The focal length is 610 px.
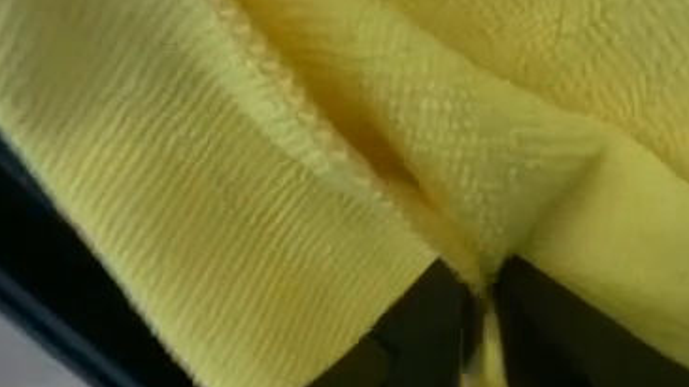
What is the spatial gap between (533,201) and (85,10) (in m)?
0.07

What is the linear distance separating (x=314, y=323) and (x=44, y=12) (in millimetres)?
67

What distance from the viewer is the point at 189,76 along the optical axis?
98 mm

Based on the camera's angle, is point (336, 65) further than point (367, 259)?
No

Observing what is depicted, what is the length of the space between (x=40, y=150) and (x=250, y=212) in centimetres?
3.6

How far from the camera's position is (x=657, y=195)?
3.67 inches

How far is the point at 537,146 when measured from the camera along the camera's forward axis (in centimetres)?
8.9

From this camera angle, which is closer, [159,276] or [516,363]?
[516,363]

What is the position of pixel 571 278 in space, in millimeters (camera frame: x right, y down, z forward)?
(38, 14, 99)

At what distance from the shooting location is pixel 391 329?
0.250ft

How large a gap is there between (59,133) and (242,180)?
0.03 m

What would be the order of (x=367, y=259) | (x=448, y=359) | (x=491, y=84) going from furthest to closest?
(x=367, y=259) > (x=491, y=84) > (x=448, y=359)

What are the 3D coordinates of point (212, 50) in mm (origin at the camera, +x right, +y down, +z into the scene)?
(-19, -21, 93)

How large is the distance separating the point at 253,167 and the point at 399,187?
0.03 metres

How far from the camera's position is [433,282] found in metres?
0.09

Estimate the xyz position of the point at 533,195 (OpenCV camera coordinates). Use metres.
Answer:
(0.030, 0.000, 0.093)

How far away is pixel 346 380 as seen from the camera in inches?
2.52

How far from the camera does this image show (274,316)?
11.6 centimetres

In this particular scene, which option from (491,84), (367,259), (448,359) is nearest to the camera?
(448,359)

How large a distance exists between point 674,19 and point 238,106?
2.69 inches

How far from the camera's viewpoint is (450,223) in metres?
0.10

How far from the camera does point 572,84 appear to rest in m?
0.09

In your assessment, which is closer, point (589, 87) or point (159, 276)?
point (589, 87)
